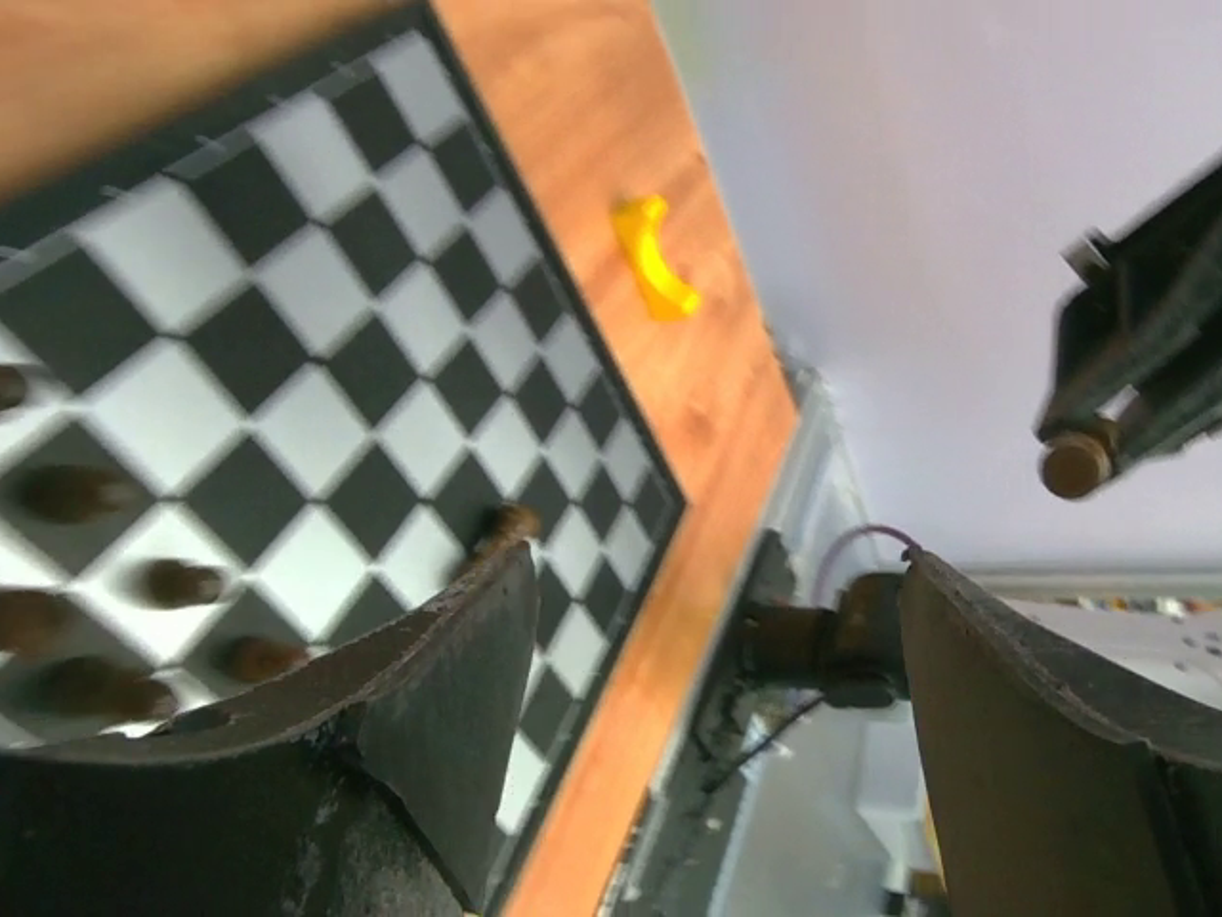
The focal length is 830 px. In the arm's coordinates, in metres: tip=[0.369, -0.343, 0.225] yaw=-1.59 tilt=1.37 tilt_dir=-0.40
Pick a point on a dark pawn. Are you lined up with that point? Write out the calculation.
Dark pawn: at (0, 619)
Spot straight below the gripper: (139, 598)
Offset right in the picture: about -0.035 m
Offset up in the picture: about -0.009 m
Picture right, in the arm's axes = (cos(yaw), sin(yaw)) = (cos(-1.59), sin(-1.59)) = (-0.019, -1.000)
Picture up, in the arm's axes = (-sin(yaw), cos(yaw)) = (1.000, -0.019)
Move = offset right * picture right + offset up * picture up = -0.035 * (-0.019, -1.000) + (-0.009) * (1.000, -0.019) = (-0.008, 0.035) m
New position = tip + move = (0.369, -0.343) + (-0.008, 0.035) = (0.361, -0.308) m
Distance to move = sqrt((-0.008)^2 + 0.035^2) = 0.036 m
Lined up (within 0.02 m)? 0.036 >= 0.02, so no
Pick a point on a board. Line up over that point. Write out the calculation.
Board: at (270, 306)
Spot straight below the gripper: (139, 598)
Offset right in the picture: about 0.022 m
Offset up in the picture: about 0.101 m
Picture right, in the arm's axes = (cos(yaw), sin(yaw)) = (cos(-1.59), sin(-1.59)) = (-0.019, -1.000)
Picture up, in the arm's axes = (-sin(yaw), cos(yaw)) = (1.000, -0.019)
Move = offset right * picture right + offset up * picture up = 0.022 * (-0.019, -1.000) + 0.101 * (1.000, -0.019) = (0.101, -0.024) m
New position = tip + move = (0.369, -0.343) + (0.101, -0.024) = (0.470, -0.367) m
Distance to move = sqrt(0.101^2 + (-0.024)^2) = 0.104 m
Lined up before the move (within 0.02 m)? 0.104 >= 0.02, so no
